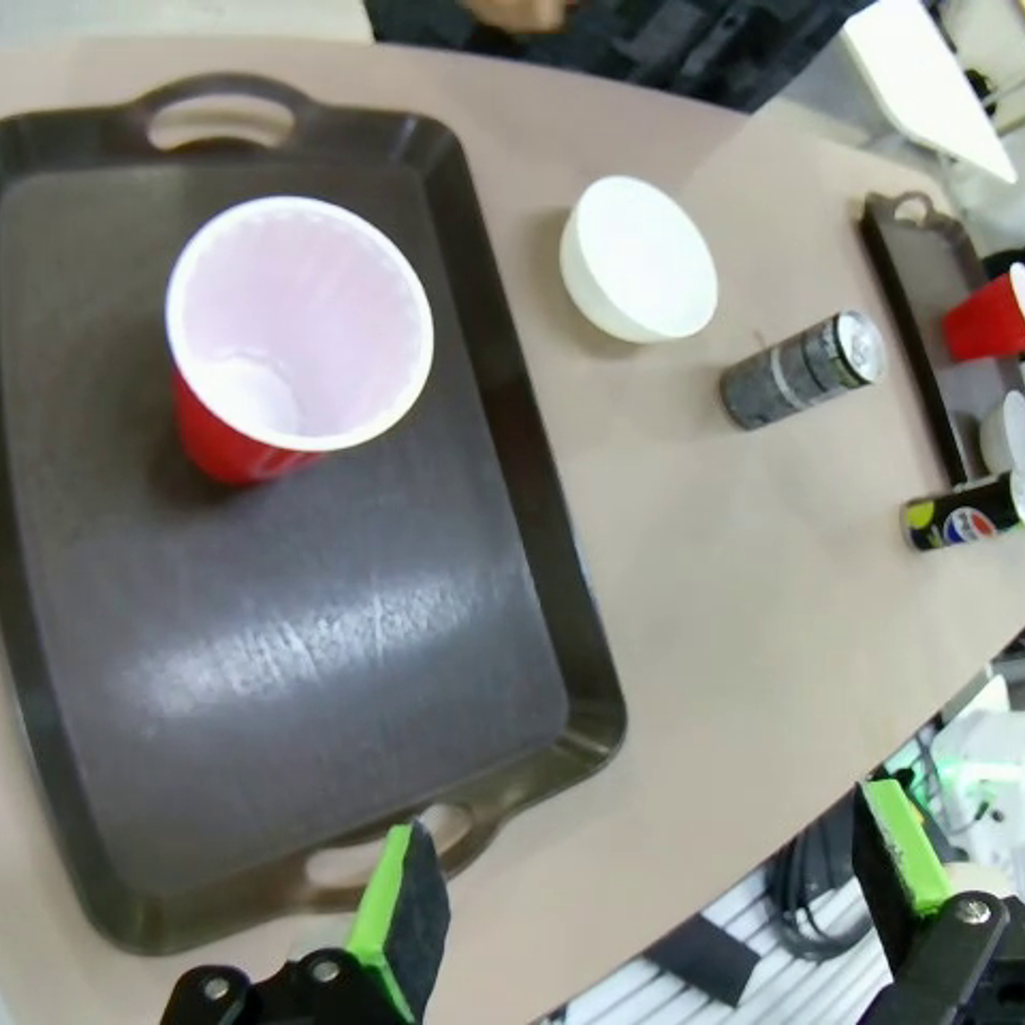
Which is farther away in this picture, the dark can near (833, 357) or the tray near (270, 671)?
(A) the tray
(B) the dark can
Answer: B
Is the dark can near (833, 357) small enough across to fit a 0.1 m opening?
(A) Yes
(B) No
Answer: A
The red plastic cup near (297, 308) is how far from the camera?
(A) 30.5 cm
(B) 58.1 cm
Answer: A
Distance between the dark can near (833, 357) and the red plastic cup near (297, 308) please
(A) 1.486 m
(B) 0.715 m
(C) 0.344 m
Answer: C
